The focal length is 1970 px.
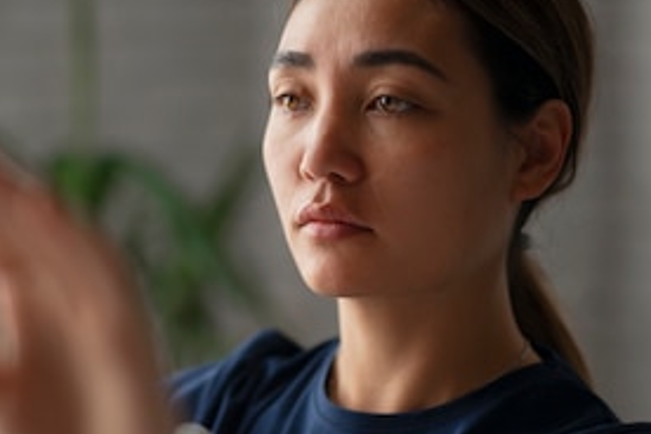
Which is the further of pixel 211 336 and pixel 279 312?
pixel 279 312

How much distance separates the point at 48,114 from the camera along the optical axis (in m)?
3.83

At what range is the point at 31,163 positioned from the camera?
368cm

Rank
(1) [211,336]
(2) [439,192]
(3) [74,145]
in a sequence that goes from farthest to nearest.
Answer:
(3) [74,145] → (1) [211,336] → (2) [439,192]

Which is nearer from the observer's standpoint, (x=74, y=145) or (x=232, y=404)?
(x=232, y=404)

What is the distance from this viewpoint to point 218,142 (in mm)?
4216

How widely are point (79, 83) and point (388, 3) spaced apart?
6.90 ft

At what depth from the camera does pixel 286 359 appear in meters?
2.01

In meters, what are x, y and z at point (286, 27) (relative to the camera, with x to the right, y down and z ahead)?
(-0.04, -0.18, 1.86)

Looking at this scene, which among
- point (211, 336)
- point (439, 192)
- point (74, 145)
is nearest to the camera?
point (439, 192)

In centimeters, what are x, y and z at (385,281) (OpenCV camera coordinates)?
(5, 6, 173)

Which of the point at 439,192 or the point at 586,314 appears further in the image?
the point at 586,314

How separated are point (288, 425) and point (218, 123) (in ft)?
7.75

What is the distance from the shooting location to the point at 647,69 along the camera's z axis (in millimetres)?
4159

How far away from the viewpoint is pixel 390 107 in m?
1.74

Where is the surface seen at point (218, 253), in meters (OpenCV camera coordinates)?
(-0.16, 0.05, 2.90)

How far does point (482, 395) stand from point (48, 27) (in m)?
2.20

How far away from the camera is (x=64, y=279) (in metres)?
1.05

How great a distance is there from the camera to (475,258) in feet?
5.89

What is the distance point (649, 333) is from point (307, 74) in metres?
2.55

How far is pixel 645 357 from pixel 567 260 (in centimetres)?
26

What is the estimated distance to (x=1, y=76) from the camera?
373 centimetres

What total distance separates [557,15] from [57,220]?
3.02 feet
